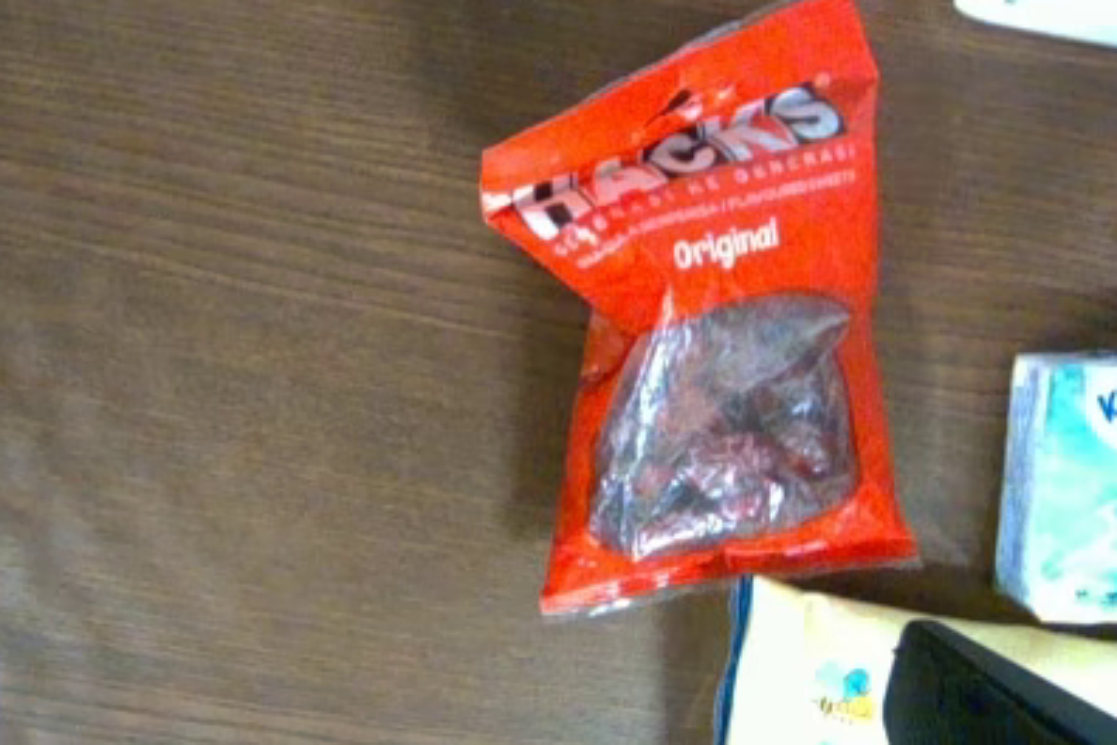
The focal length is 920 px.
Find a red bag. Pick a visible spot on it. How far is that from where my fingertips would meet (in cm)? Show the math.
Where the fingertips would meet: pixel (435, 679), depth ≈ 9.5 cm
Red bag: pixel (684, 196), depth ≈ 22.3 cm
Forward = object depth − fingertip depth = 22.3 − 9.5 = 12.8 cm
Right of the fingertips ≈ 5.9 cm
Down from the fingertips ≈ -7.2 cm
Total distance = √(forward² + right² + down²) = √(12.8² + 5.9² + (-7.2)²) = 15.8 cm
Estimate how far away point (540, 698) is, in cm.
29.7
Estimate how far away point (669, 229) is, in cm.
22.0
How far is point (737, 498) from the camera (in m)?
0.246
